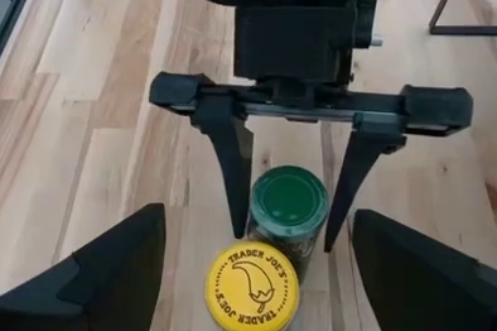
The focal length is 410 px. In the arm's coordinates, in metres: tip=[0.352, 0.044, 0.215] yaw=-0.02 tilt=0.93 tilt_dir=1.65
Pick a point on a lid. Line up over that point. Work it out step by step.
Lid: at (251, 282)
Going straight down, the gripper lands at: (273, 312)
Offset right in the picture ≈ -0.010 m
Offset up in the picture ≈ 0.015 m
Picture right, in the arm's axes = (cos(yaw), sin(yaw)) = (cos(-0.02), sin(-0.02)) = (1.000, -0.020)
Picture up, in the arm's axes = (-sin(yaw), cos(yaw)) = (0.020, 1.000)
Move = offset right · picture right + offset up · picture up = -0.010 · (1.000, -0.020) + 0.015 · (0.020, 1.000) = (-0.010, 0.015) m
Target = tip + move = (0.352, 0.044) + (-0.010, 0.015) = (0.342, 0.059) m
Length of the move = √((-0.010)² + 0.015²) = 0.018 m
Lined up before moving (within 0.02 m)? 0.018 < 0.02, so yes
